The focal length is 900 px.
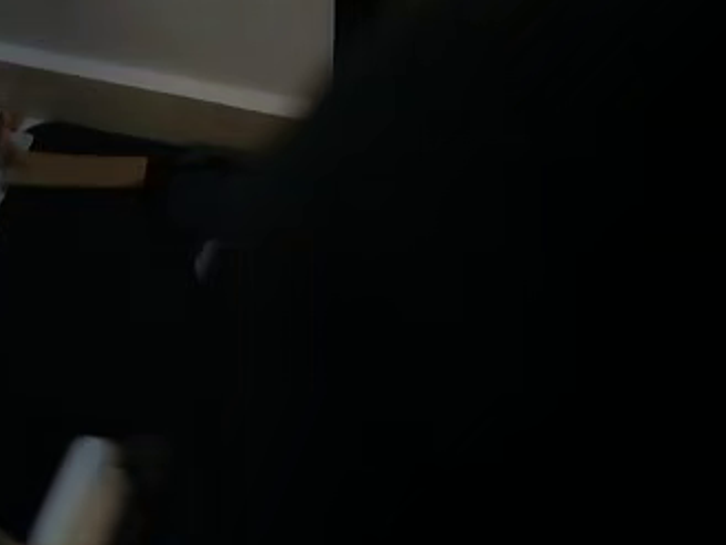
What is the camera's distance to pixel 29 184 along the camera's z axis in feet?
2.668

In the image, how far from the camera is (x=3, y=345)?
2.449 ft

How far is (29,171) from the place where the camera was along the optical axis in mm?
815

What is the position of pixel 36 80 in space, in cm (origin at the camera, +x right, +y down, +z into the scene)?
(-29.9, -17.6, 79.7)

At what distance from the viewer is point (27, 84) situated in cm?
80.2

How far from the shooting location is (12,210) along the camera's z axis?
805mm

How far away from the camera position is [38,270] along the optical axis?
77.9 cm

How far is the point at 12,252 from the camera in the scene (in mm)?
786

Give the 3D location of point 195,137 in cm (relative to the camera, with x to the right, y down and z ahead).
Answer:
(-15.6, -12.6, 81.4)

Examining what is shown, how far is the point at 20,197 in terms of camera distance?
2.659ft

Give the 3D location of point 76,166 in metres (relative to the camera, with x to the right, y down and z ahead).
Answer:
(-0.267, -0.099, 0.817)

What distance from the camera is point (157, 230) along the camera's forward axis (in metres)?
0.799
